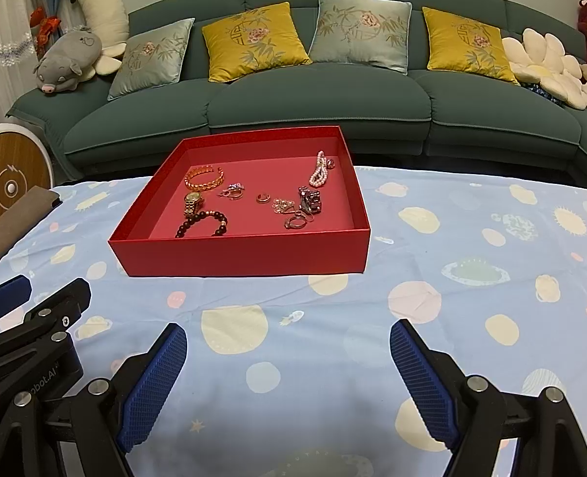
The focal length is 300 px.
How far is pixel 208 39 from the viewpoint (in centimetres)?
110.4

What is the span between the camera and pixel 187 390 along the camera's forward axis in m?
0.191

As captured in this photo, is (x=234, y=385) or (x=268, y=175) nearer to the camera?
(x=234, y=385)

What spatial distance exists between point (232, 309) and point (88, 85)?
1487 mm

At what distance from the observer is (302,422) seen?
0.170 m

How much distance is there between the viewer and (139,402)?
0.219ft

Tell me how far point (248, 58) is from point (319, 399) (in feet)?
4.007

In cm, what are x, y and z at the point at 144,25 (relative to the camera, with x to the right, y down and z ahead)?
(-84.0, -121.7, 123.1)

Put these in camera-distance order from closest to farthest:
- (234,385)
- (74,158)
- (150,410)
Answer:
(150,410) → (234,385) → (74,158)

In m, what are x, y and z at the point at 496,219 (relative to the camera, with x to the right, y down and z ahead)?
(0.247, -0.023, 0.306)

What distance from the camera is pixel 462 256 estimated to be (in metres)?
0.268

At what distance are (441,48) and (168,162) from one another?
3.981 ft

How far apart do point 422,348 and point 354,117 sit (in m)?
0.848

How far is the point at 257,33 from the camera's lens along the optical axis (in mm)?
1043

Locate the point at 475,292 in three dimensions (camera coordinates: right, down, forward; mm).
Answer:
(166, 48, 234)

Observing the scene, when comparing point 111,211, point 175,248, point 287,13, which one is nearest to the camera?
point 175,248

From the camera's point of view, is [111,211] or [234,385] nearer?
[234,385]

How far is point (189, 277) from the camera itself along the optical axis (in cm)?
27.7

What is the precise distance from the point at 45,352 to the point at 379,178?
0.389 meters

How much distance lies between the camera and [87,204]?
16.07 inches

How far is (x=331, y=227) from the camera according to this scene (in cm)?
31.7

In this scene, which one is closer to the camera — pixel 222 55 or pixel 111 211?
pixel 111 211

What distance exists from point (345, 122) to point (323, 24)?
0.627 metres
